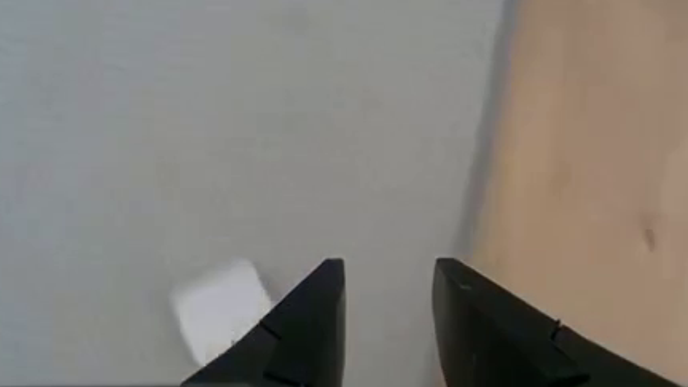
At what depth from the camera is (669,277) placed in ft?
0.702

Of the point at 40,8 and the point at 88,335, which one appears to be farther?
the point at 40,8

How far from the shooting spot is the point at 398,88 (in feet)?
0.751

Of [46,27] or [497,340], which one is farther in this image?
[46,27]

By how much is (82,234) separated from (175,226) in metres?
0.039

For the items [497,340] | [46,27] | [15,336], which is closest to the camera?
[497,340]

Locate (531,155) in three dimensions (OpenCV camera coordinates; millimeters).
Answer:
(81, -16, 224)

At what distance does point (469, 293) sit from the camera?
8.4 cm

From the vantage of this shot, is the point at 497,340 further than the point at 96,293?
No

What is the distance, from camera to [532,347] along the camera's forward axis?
2.62 inches

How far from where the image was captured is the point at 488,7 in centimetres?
23.9

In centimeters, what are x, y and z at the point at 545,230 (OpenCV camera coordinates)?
(8.4, 1.5, 21.7)

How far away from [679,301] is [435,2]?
166mm

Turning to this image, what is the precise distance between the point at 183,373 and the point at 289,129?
10.8 cm

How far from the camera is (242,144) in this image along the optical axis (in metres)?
0.222

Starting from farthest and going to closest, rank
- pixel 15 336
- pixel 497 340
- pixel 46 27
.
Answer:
pixel 46 27, pixel 15 336, pixel 497 340

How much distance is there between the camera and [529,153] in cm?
22.4

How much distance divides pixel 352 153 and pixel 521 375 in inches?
6.51

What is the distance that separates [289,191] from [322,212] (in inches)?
0.66

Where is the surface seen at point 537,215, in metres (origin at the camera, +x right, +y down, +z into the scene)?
(0.082, 0.009, 0.218)

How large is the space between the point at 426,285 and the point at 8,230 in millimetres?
175

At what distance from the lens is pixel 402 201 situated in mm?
218

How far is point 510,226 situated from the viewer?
0.712ft
